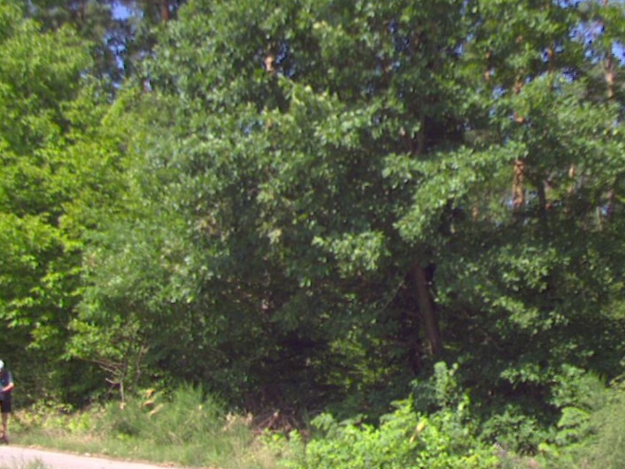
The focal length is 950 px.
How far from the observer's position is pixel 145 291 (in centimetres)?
1732

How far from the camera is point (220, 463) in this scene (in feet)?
50.3

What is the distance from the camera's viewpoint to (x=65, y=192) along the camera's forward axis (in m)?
21.9

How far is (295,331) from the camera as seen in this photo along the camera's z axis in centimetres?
1693

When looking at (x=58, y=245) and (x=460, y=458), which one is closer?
(x=460, y=458)

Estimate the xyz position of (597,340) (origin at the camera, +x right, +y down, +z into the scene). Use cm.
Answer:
(475, 172, 1572)

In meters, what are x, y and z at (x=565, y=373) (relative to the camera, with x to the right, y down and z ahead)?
(3.89, 2.08, 14.40)

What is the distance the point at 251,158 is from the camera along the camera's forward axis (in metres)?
14.0

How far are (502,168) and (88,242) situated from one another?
1046cm

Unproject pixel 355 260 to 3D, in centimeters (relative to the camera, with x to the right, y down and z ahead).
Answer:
(60, 36, 1332)

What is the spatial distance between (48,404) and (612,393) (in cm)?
1430

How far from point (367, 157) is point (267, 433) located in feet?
17.3

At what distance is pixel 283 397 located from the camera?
19.4 meters

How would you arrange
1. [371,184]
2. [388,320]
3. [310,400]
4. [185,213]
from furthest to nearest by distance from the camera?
[310,400] → [185,213] → [388,320] → [371,184]

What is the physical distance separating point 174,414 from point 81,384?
20.1ft

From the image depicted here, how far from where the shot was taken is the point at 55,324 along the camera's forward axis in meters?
22.0

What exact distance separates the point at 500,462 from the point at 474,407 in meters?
3.07

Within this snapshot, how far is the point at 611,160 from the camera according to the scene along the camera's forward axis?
43.2 feet

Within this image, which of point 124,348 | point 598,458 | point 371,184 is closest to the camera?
point 598,458

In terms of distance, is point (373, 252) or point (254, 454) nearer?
point (373, 252)

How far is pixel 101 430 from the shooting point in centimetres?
1915

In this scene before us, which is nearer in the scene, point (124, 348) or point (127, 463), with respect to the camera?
point (127, 463)

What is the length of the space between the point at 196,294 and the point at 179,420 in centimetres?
229
